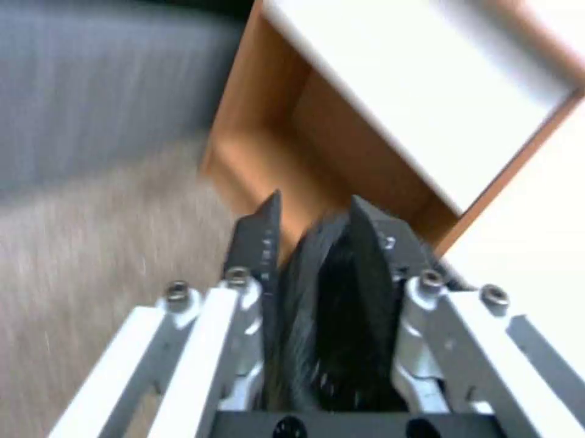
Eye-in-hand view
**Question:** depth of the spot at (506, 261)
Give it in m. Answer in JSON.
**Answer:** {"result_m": 0.664}

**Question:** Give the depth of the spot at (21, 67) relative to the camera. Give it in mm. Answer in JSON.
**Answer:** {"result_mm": 303}

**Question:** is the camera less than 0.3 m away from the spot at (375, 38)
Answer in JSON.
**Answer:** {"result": false}

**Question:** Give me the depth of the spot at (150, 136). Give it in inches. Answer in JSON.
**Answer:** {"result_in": 20.5}

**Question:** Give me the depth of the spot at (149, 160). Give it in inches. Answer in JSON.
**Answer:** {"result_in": 20.8}

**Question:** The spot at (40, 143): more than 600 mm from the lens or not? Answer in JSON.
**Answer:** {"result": false}

